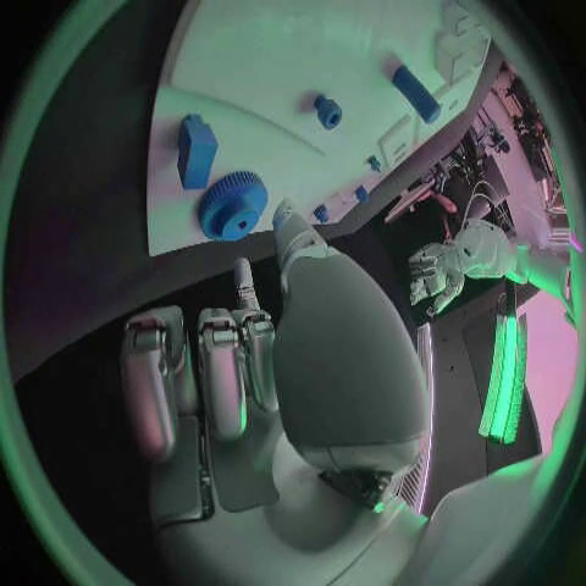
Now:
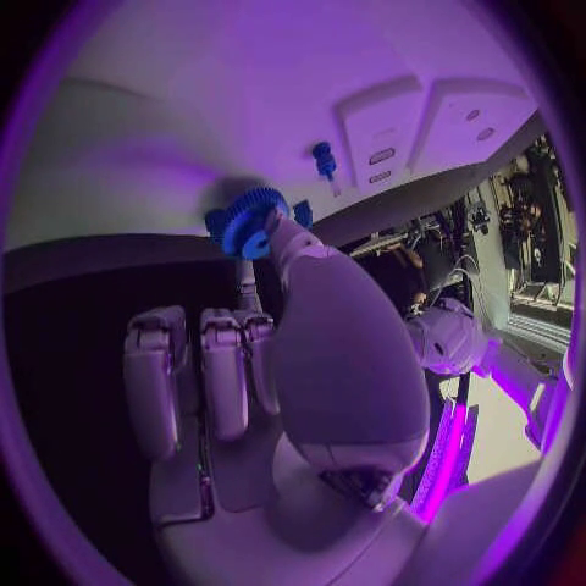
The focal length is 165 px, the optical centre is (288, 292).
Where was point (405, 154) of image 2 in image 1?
[411, 140]
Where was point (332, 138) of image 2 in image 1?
[376, 152]
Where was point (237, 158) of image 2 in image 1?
[340, 174]
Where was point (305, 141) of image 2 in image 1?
[366, 158]
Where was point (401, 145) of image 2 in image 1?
[407, 139]
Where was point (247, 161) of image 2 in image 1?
[342, 175]
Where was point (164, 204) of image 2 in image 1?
[301, 205]
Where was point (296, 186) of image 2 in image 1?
[358, 179]
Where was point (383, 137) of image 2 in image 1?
[399, 142]
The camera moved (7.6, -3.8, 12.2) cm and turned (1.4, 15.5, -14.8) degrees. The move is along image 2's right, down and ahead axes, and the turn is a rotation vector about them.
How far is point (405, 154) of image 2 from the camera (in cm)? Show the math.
Match in image 1: (411, 140)
Lens distortion: too large to triangulate
Estimated depth ≈ 10.6 cm
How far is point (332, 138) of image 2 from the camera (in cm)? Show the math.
Match in image 1: (376, 152)
Lens distortion: too large to triangulate
Estimated depth ≈ 9.1 cm
